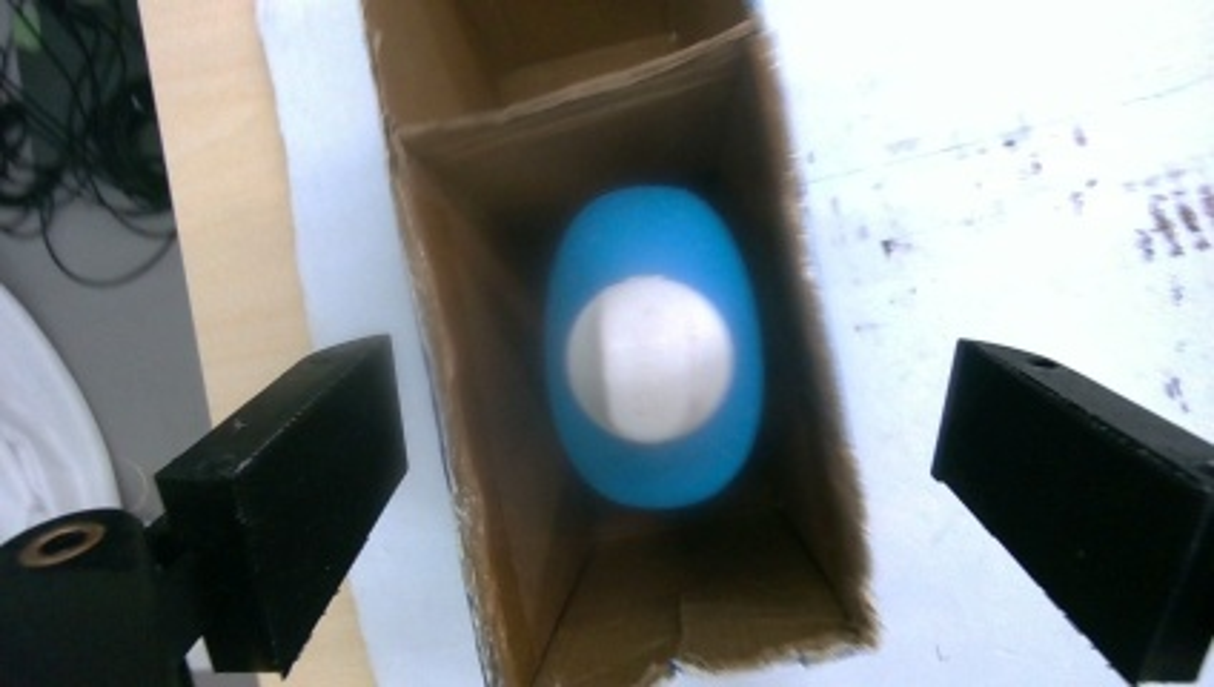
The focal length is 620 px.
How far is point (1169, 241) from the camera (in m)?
0.289
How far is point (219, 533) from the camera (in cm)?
6.4
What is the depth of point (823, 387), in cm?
14.7
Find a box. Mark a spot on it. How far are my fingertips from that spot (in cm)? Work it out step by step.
Where the fingertips would meet: pixel (660, 385), depth ≈ 11.4 cm
Box: pixel (559, 98), depth ≈ 15.7 cm
Ahead = object depth − fingertip depth = 15.7 − 11.4 = 4.3 cm
Right of the fingertips ≈ -2.2 cm
Down from the fingertips ≈ -7.0 cm
Distance = √(ahead² + right² + down²) = √(4.3² + (-2.2)² + (-7.0)²) = 8.5 cm
